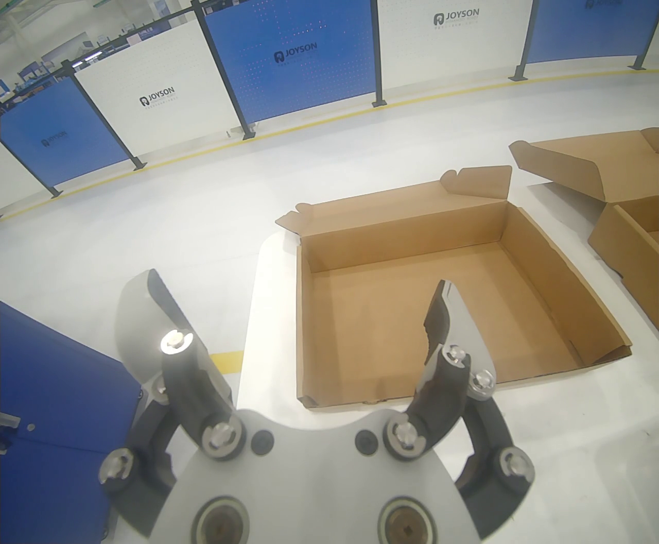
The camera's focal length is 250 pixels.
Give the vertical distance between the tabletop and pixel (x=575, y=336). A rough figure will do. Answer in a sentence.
Measured up from the tabletop, pixel (x=575, y=336) is at 18 millimetres.
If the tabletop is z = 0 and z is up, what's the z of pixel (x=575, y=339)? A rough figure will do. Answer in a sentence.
Relative to the tabletop, the height of pixel (x=575, y=339) is 15 millimetres.
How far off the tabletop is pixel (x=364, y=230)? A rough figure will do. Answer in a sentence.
Pixel (x=364, y=230) is 57 millimetres above the tabletop.
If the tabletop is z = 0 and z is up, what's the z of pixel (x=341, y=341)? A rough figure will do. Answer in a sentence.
Relative to the tabletop, the height of pixel (x=341, y=341) is 0 millimetres.
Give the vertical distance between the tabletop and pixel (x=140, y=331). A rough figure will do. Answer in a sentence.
Measured up from the tabletop, pixel (x=140, y=331) is at 252 millimetres.
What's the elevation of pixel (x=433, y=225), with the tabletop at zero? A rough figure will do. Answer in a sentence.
Relative to the tabletop, the height of pixel (x=433, y=225) is 45 millimetres.
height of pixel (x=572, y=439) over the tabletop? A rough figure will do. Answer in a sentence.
Pixel (x=572, y=439) is 0 millimetres above the tabletop.
